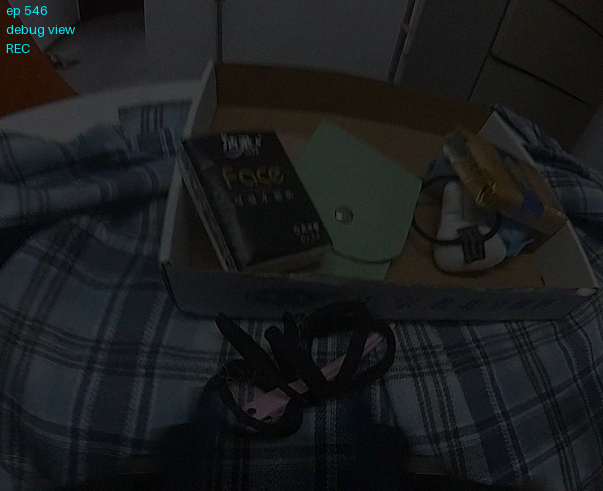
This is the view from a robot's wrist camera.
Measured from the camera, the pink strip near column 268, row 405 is 4.9 inches away.
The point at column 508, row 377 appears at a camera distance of 6.4 inches.
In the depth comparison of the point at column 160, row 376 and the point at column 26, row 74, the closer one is the point at column 160, row 376.
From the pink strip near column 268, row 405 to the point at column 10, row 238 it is 5.7 inches.
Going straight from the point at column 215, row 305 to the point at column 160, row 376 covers 1.5 inches.
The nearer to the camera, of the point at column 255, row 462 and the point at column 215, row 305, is the point at column 255, row 462.
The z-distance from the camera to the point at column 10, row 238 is 5.2 inches.
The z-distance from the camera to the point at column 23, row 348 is 4.8 inches.
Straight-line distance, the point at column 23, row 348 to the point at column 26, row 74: 29.4 inches.
